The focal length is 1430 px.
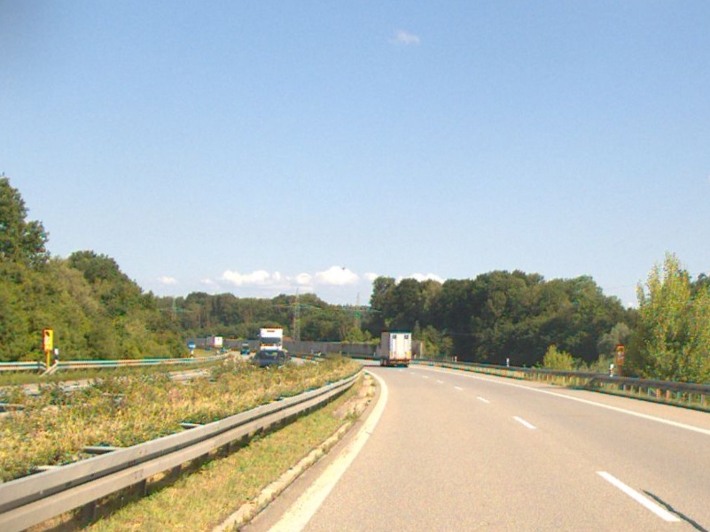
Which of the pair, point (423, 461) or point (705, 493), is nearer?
point (705, 493)

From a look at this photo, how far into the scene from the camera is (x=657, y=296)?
6695cm

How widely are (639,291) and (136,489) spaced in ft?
187

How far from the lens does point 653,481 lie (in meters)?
17.3

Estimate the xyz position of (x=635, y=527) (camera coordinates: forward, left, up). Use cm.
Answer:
(1276, -255, -227)

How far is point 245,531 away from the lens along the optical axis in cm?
1254

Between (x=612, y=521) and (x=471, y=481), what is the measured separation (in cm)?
426

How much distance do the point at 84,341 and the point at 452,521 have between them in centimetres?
6517

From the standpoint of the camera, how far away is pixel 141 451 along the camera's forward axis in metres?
11.4

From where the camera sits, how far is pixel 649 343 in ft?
218

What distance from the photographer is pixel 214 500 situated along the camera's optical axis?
13.6m

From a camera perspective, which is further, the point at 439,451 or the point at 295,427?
the point at 295,427

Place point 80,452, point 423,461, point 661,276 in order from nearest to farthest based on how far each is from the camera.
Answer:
point 80,452
point 423,461
point 661,276

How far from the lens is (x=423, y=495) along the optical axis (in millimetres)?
15945

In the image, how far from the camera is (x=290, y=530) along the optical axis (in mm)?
12646

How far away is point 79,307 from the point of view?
7872 centimetres

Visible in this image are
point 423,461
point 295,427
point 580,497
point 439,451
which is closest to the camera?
point 580,497

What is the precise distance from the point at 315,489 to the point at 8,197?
67888mm

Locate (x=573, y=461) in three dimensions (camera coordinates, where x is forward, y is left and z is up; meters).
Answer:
(20.79, -3.21, -2.74)

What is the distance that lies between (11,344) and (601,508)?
5678cm

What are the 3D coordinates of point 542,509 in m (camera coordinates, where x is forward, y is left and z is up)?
(14.24, -1.89, -2.35)

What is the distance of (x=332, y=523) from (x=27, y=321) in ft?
191

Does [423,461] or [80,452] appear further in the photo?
[423,461]
